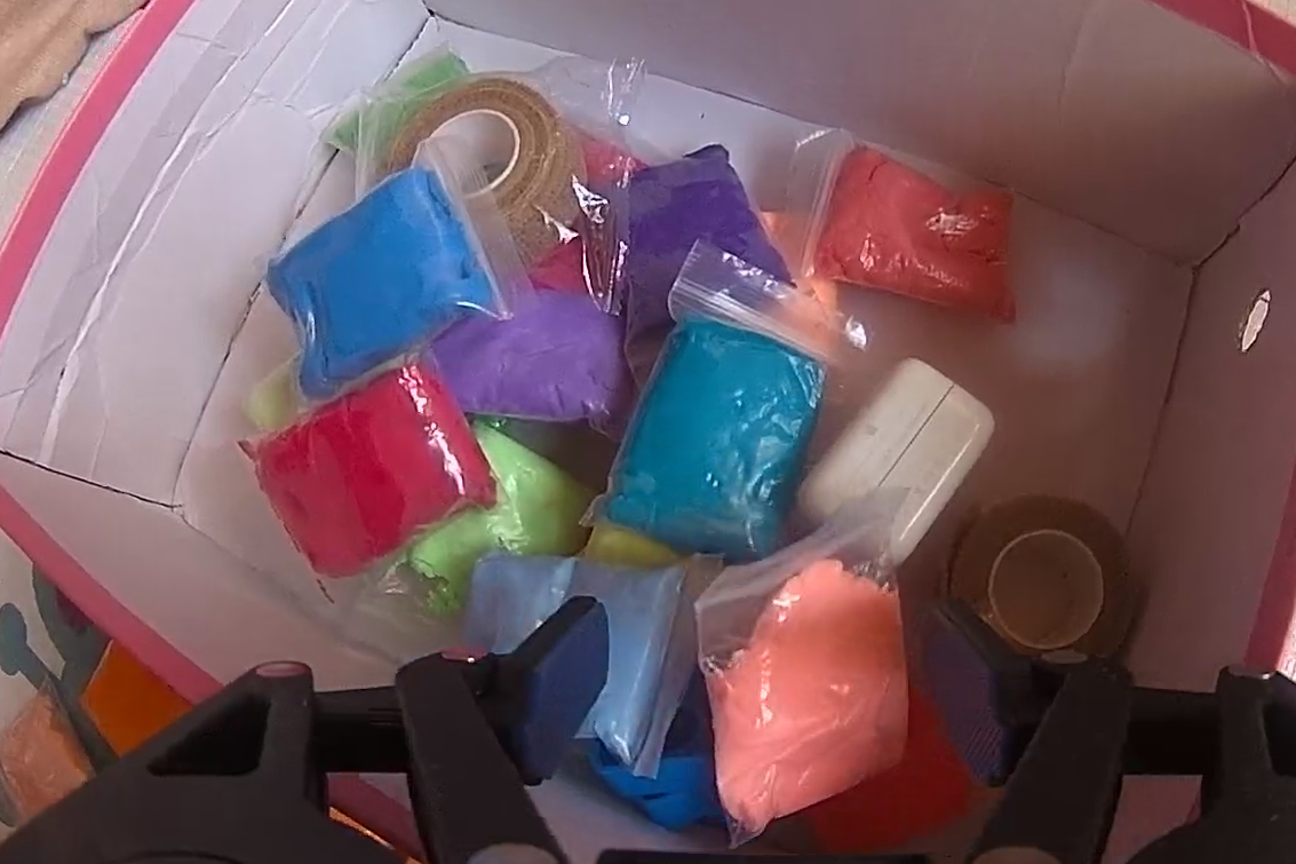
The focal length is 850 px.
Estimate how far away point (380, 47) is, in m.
0.26
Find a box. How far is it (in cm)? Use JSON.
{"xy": [1165, 133], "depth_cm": 18.8}
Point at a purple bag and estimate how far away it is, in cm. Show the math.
Pixel: (548, 361)
Edges: (523, 418), (538, 289)
Apparent size = sqrt((538 - 523)^2 + (418 - 289)^2) = 130 px
Physical size: about 3.3 cm
Distance = focal length * physical size / apparent size = 850 * 3.3 / 130 = 21.6 cm
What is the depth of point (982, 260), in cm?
22.5
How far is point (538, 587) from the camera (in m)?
0.18
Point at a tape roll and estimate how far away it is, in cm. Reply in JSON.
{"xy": [1044, 568], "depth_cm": 19.2}
